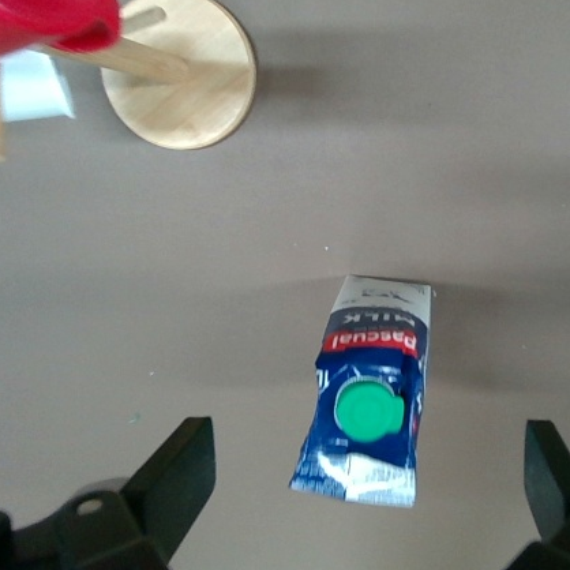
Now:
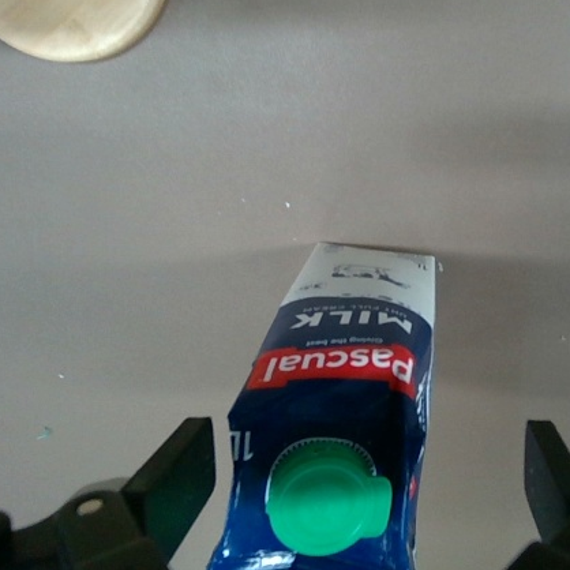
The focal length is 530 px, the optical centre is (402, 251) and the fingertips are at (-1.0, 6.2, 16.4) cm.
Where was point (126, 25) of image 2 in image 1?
[223, 126]
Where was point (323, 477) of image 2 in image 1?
[366, 397]
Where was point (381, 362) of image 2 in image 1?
[397, 338]
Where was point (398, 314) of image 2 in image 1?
[407, 316]
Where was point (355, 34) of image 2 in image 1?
[377, 133]
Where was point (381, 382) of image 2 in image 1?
[398, 349]
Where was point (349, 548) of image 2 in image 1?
[380, 439]
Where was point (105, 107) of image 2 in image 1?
[202, 179]
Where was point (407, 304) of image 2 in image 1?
[411, 312]
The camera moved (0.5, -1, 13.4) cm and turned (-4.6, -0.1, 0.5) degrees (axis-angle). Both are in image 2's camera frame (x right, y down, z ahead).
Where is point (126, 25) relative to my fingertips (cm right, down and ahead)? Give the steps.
Same point in image 1: (223, 126)
Lens distortion: small
Without the rotation = (223, 126) rotated by (4.6, 0.1, -0.5) degrees = (219, 82)
Shift in x = 219 - 126 = 93 px
Pixels from centre = 219 - 402 = -183 px
Depth = (focal length * move right - pixels from centre * move ahead) / shift = (530 * 0.5 - (-183) * 13.4) / 93 = (265 - (-2452.2)) / 93 = 2717.2 / 93 = 29.2 cm
Right of the camera: about -15.4 cm
Down from the camera: about -12.6 cm
From the fingertips = (right, down, depth) - fingertips = (-15.4, -12.6, 29.2) - (-1.0, 6.2, 16.4) = (-14.4, -18.8, 12.8) cm
Between the fingers? no
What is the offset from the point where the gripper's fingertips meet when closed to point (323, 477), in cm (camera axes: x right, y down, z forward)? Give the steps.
Same point in image 1: (366, 397)
Lens distortion: small
Without the rotation = (366, 397) rotated by (4.6, 0.1, -0.5) degrees = (369, 352)
Shift in y = 352 - 477 = -125 px
Pixels from centre = 352 - 251 = 101 px
Depth = (focal length * move down - pixels from centre * move ahead) / shift = (530 * (-1) - 101 * 13.4) / (-125) = (-530 - 1353.4) / (-125) = -1883.4 / (-125) = 15.1 cm
Right of the camera = (x - centre x) * depth / focal length = (323 - 402) * 15.1 / 530 = -2.3 cm
Down from the camera = (y - centre y) * depth / focal length = (477 - 251) * 15.1 / 530 = 6.4 cm
From the fingertips = (right, down, depth) - fingertips = (-2.3, 6.4, 15.1) - (-1.0, 6.2, 16.4) = (-1.3, 0.2, -1.3) cm
Between the fingers? yes
